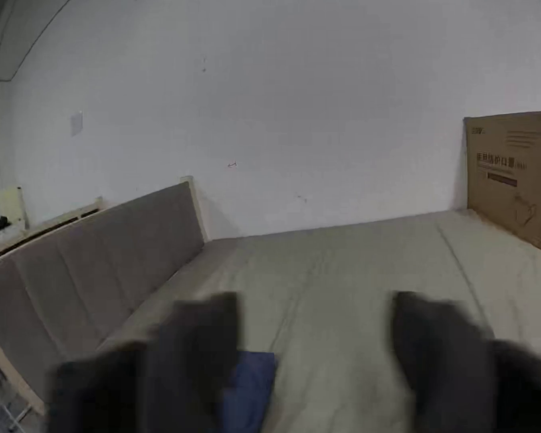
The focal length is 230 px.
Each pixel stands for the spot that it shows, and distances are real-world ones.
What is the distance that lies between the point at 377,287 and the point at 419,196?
683mm

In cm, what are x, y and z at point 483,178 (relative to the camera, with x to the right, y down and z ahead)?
(101.7, -16.8, 75.7)

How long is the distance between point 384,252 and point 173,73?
1412 mm

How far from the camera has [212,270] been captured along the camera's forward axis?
3.053ft

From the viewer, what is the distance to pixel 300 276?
75.4 cm

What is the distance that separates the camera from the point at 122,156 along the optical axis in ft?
4.342

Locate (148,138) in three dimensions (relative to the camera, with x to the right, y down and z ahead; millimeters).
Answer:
(-770, -454, 1237)

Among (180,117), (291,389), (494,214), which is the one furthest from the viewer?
(180,117)

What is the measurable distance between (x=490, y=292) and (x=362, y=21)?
1.262 metres

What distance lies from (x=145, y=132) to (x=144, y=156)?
0.142 meters

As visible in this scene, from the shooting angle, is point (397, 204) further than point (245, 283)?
Yes

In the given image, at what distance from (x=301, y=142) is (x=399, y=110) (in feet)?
1.692

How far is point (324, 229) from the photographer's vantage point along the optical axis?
3.649 feet

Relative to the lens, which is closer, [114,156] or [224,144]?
[224,144]

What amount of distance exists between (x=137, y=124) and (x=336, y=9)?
4.324ft

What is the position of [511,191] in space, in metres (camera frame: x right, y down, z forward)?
(0.965, -0.079, 0.559)

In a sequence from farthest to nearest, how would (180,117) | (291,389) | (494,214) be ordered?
(180,117), (494,214), (291,389)

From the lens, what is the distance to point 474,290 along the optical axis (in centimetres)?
41.8

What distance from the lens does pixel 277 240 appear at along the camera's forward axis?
110.8cm

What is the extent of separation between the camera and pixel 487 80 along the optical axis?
68.0cm

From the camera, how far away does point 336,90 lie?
0.935 metres

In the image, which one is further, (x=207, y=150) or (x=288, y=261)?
(x=207, y=150)

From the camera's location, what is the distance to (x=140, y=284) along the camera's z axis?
771mm
